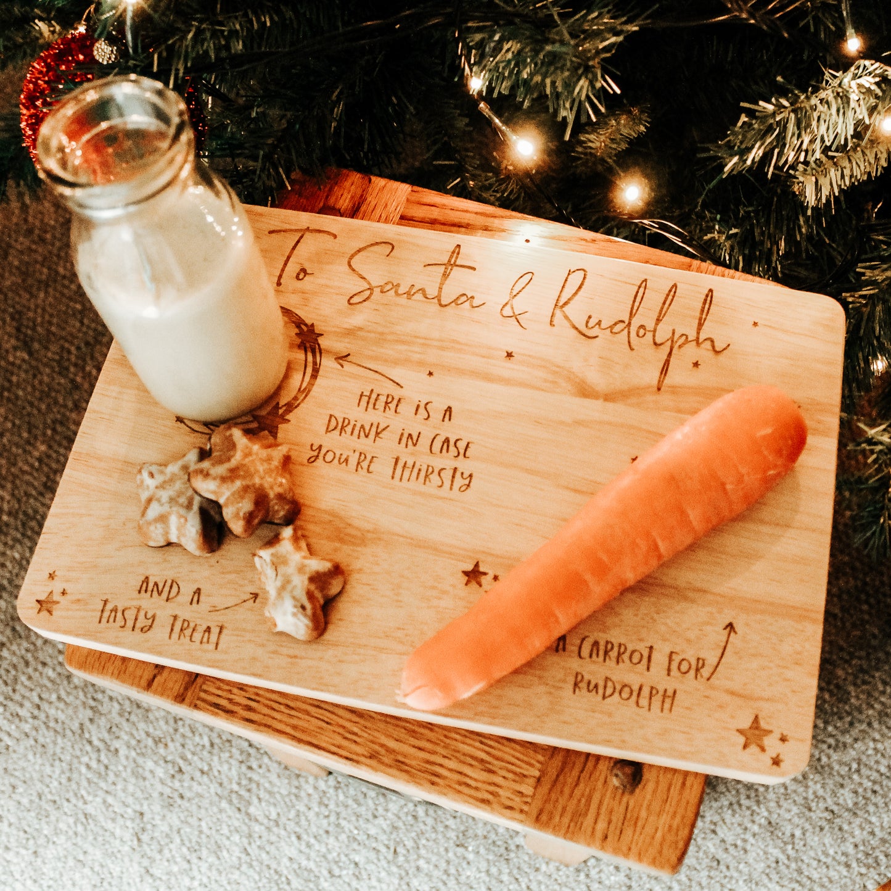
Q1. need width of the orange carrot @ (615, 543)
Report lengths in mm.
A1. About 33 millimeters across.

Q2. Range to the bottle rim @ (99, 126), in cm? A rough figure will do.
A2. The depth is 37 centimeters.

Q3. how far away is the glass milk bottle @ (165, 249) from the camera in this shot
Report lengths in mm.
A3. Maybe 369 millimeters.

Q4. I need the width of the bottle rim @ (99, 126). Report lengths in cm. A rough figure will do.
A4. About 5 centimeters across.

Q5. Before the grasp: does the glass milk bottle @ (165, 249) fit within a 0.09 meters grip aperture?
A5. Yes.

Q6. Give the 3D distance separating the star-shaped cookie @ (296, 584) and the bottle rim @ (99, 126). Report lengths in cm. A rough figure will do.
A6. Around 17 centimeters.

